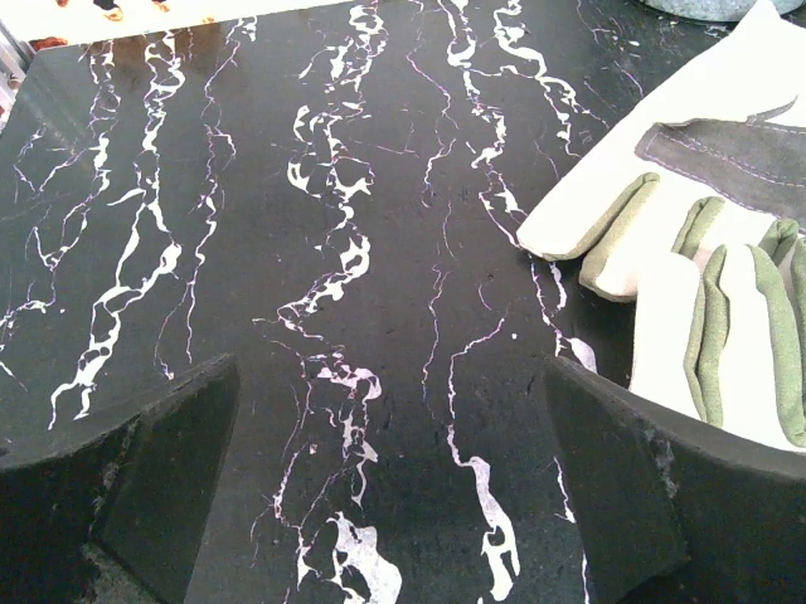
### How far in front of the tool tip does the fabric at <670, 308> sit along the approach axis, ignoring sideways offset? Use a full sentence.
Along the gripper's pointing direction, the fabric at <670, 308> lies ahead of the fingertips by 48 mm.

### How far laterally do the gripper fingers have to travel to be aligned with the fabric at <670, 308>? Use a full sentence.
The arm's lateral step to align the jaws with the fabric at <670, 308> is 114 mm to the right.

